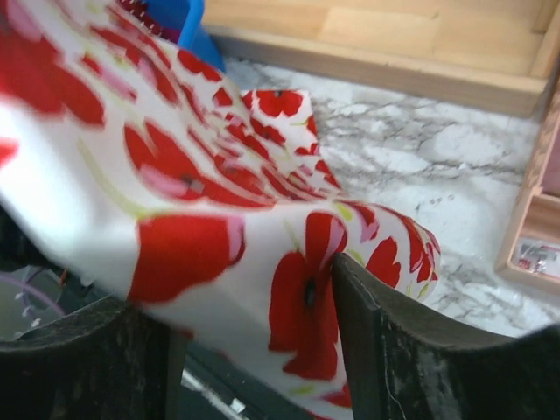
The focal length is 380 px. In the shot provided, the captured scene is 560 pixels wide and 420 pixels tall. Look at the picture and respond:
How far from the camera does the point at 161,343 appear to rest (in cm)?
10.2

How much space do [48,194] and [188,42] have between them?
415 mm

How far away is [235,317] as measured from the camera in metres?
0.099

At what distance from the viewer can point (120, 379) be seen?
0.077 meters

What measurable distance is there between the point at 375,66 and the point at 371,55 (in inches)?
0.49

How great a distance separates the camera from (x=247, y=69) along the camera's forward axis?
1.820 feet

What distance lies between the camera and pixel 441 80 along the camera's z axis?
0.403 m

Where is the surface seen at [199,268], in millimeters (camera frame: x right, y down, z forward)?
(-19, 14, 89)

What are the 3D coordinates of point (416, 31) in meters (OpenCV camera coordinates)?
(0.167, -0.219, 0.464)

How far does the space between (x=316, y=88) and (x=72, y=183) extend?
462 mm

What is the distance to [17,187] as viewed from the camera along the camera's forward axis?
0.075 m

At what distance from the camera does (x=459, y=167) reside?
0.416m

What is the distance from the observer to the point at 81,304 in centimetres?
57.0

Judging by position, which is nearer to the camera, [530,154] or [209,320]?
[209,320]

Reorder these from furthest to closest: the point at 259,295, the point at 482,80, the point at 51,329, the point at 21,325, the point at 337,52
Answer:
1. the point at 21,325
2. the point at 337,52
3. the point at 482,80
4. the point at 259,295
5. the point at 51,329

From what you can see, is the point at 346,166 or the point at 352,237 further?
the point at 346,166

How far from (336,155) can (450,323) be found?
40.7 centimetres

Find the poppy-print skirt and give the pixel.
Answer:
(192, 253)
